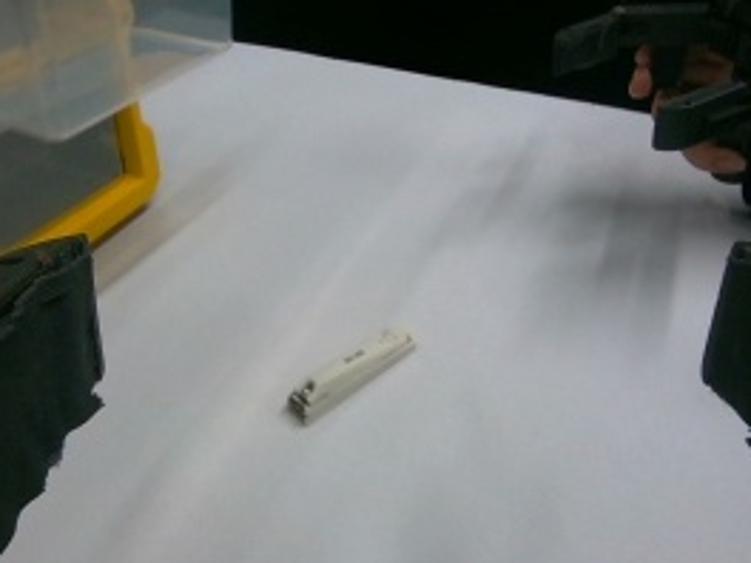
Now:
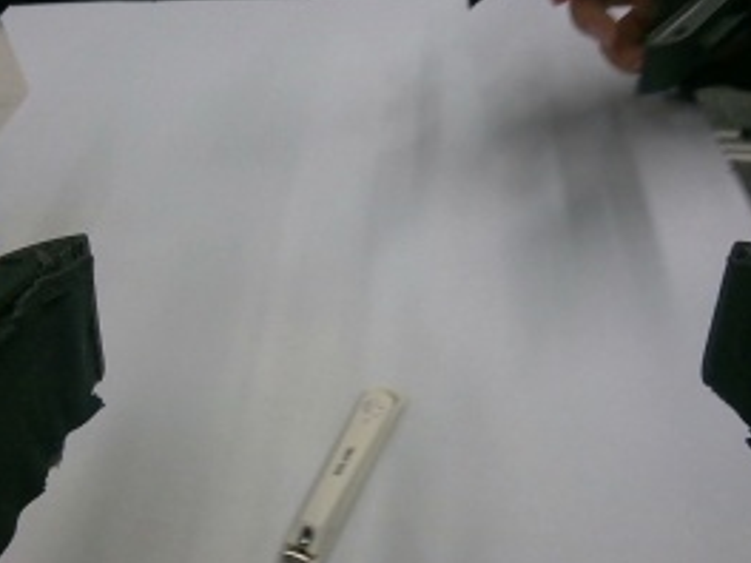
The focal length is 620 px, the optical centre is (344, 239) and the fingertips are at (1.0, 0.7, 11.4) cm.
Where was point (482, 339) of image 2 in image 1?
[493, 326]
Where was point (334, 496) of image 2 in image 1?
[338, 372]
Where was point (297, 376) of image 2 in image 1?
[343, 307]
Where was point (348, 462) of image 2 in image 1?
[357, 358]
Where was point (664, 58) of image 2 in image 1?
[673, 120]
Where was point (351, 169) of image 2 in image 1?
[438, 195]
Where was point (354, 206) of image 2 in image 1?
[430, 219]
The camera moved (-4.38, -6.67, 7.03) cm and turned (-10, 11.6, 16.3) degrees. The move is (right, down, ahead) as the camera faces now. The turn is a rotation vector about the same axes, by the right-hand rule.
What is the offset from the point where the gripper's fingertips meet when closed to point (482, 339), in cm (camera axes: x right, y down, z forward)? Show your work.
Match in image 1: (493, 326)
Lens distortion: small
Without the rotation = (493, 326) rotated by (10, -11.6, -16.3) degrees = (368, 191)
Disparity in y = 191 - 339 = -148 px
Pixels from centre = 191 - 239 = -48 px
Depth = (focal length × move down - pixels from centre × move ahead) / disparity = (620 × (-6.67) - (-48) × 7.03) / (-148) = (-4135.4 - (-337.44)) / (-148) = -3797.96 / (-148) = 25.7 cm
Right of the camera = (x - centre x) × depth / focal length = (482 - 344) × 25.7 / 620 = 5.7 cm
Down from the camera = (y - centre y) × depth / focal length = (339 - 239) × 25.7 / 620 = 4.1 cm
From the fingertips = (right, down, depth) - fingertips = (5.7, 4.1, 25.7) - (1.0, 0.7, 11.4) = (4.7, 3.4, 14.3) cm
Between the fingers? no
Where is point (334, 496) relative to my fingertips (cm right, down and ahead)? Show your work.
Match in image 1: (338, 372)
Lens distortion: small
Without the rotation = (338, 372) rotated by (10, -11.6, -16.3) degrees = (236, 278)
Disparity in y = 278 - 496 = -218 px
Pixels from centre = 278 - 239 = 39 px
Depth = (focal length × move down - pixels from centre × move ahead) / disparity = (620 × (-6.67) - 39 × 7.03) / (-218) = (-4135.4 - 274.17) / (-218) = -4409.57 / (-218) = 20.2 cm
Right of the camera = (x - centre x) × depth / focal length = (334 - 344) × 20.2 / 620 = -0.3 cm
Down from the camera = (y - centre y) × depth / focal length = (496 - 239) × 20.2 / 620 = 8.4 cm
From the fingertips = (right, down, depth) - fingertips = (-0.3, 8.4, 20.2) - (1.0, 0.7, 11.4) = (-1.3, 7.7, 8.8) cm
Between the fingers? no
